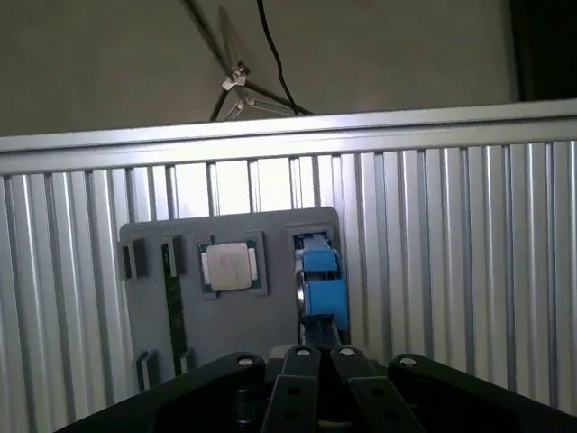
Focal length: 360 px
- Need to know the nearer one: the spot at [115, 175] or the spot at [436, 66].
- the spot at [115, 175]
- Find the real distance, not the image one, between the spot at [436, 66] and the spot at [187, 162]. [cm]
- 106.8 centimeters
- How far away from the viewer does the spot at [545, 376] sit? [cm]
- 34.0 centimeters
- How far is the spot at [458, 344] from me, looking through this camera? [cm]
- 34.0 centimeters
